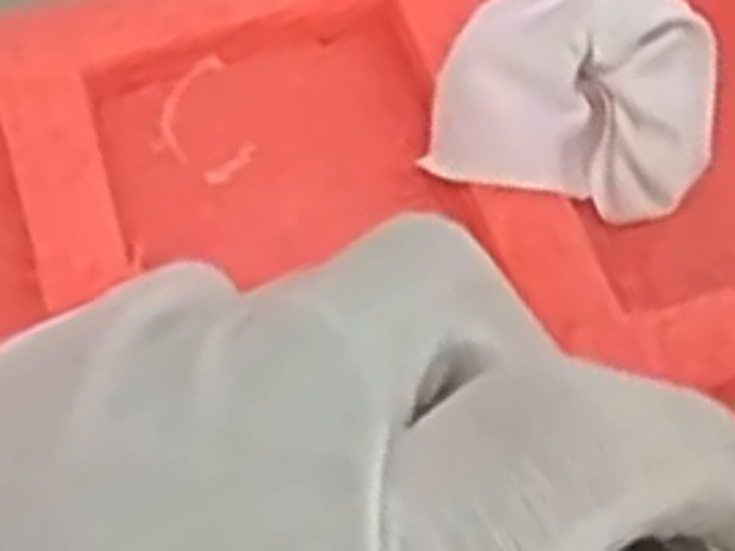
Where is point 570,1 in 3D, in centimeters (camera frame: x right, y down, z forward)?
(3.3, -4.5, 24.5)

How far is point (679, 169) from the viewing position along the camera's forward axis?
24.8 centimetres

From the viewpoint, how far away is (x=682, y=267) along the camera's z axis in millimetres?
251

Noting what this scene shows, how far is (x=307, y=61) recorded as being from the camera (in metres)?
0.259

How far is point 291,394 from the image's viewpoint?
15.8 cm

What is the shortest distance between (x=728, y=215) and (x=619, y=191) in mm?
19

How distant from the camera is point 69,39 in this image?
247 millimetres

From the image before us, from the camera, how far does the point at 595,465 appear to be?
0.513 feet

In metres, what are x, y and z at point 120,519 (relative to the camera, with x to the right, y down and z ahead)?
(-0.024, 0.023, 0.147)

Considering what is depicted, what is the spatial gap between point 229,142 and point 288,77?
16 millimetres

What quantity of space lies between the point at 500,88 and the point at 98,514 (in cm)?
11.9

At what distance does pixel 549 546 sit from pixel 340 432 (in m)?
0.023

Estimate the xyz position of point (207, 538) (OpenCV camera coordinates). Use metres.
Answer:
(-0.015, 0.025, 0.147)

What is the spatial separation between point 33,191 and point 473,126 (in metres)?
0.071

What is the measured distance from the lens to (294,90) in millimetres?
257

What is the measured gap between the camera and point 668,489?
0.160 meters

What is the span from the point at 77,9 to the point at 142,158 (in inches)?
1.08

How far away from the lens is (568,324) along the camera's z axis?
0.762 ft
